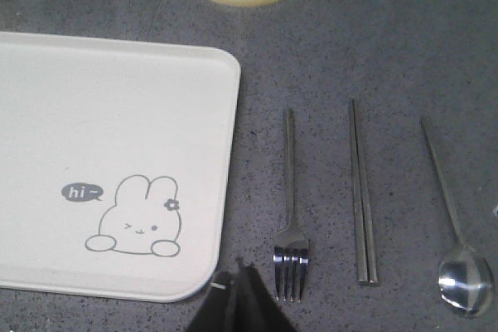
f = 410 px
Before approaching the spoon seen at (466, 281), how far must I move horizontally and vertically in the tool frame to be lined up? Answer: You'd move 15.7cm to the right and 8.6cm down.
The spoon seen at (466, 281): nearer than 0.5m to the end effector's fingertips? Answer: Yep
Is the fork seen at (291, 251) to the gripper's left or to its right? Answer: For the fork seen at (291, 251), it's right.
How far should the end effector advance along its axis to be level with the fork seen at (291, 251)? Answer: The fork seen at (291, 251) is 16.0cm ahead.
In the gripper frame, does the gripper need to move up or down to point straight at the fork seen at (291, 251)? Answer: Move the gripper down.
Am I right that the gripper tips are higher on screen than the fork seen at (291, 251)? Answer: Nope.
